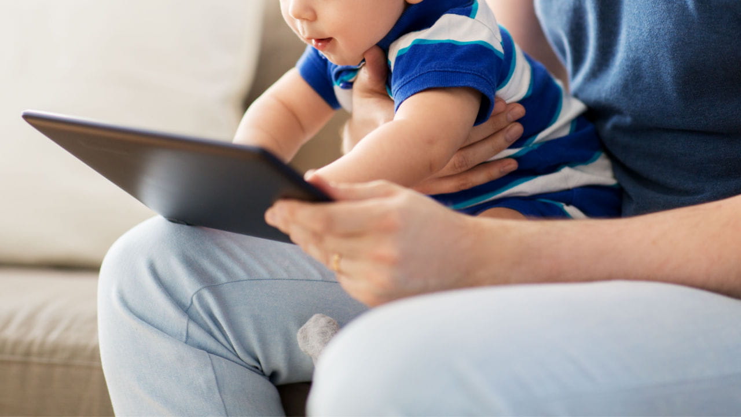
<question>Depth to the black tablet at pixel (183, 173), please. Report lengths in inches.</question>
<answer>Looks like 25.1 inches.</answer>
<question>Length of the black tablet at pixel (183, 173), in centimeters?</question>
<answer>Somewhere around 22.0 centimeters.</answer>
